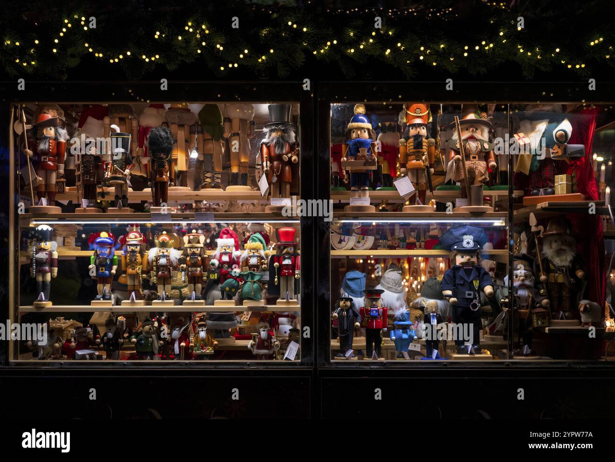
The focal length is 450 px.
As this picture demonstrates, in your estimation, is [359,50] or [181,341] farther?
[181,341]

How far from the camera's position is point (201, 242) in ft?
12.5

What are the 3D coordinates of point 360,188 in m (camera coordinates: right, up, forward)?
(0.43, 0.35, 3.68)

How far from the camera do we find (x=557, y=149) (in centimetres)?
367

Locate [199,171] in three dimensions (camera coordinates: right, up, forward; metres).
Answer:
(-0.92, 0.50, 3.86)

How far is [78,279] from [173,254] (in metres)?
0.80

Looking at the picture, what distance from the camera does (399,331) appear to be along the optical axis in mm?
3680

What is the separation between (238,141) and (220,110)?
0.94 feet

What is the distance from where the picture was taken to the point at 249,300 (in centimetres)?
372

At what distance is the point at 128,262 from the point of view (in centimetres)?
378

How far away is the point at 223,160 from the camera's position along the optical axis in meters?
3.89

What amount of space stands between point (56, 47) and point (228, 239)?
1.84 m

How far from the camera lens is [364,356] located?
3.55 metres

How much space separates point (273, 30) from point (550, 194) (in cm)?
249

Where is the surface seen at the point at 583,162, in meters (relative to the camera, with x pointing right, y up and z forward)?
(2.23, 0.56, 3.66)

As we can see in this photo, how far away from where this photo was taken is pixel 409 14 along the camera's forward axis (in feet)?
10.4

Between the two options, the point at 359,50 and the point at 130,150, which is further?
the point at 130,150

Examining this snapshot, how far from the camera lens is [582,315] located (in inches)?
141

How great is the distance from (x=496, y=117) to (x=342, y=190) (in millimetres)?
1377

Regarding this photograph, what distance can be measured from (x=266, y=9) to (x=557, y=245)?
9.48 ft

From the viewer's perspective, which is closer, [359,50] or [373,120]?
[359,50]
